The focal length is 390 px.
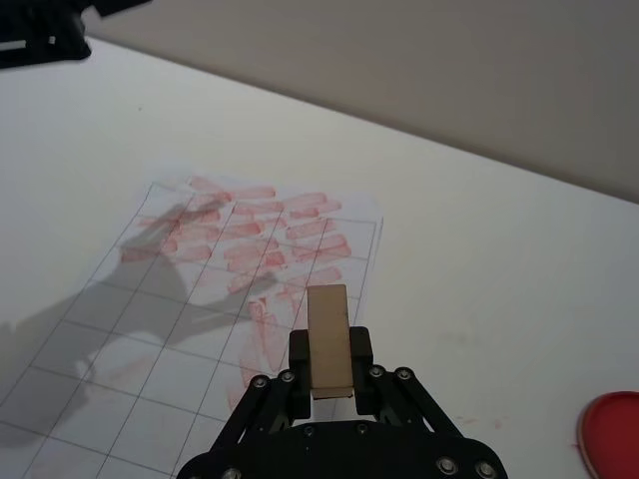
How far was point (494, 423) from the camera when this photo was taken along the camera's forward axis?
0.237 metres

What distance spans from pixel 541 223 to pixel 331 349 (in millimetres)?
236

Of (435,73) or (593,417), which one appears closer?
(593,417)

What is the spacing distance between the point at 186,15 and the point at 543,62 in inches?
13.65

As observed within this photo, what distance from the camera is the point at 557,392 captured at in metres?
0.247

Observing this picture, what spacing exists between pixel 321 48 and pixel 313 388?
338 millimetres

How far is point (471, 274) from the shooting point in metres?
0.288

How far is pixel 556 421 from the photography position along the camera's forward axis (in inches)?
9.36

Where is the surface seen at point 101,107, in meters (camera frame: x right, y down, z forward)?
(-0.211, -0.127, 0.373)

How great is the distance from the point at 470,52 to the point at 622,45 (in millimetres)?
104

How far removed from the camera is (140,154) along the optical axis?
345 mm

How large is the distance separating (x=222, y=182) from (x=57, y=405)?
19.3cm

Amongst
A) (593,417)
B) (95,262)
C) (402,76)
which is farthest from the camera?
(402,76)

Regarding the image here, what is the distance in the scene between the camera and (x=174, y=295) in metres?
0.278

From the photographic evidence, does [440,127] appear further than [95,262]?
Yes

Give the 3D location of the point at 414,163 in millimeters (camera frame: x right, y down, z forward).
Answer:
(82, -67, 344)

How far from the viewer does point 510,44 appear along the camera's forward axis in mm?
311

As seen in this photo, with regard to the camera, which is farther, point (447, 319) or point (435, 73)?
point (435, 73)

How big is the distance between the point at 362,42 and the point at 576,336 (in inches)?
11.89

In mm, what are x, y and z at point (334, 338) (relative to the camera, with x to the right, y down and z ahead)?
(6, 41, 163)

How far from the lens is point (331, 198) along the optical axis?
0.322m

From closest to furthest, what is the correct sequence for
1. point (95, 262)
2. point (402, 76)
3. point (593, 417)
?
point (593, 417), point (95, 262), point (402, 76)

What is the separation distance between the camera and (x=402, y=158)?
0.347 m
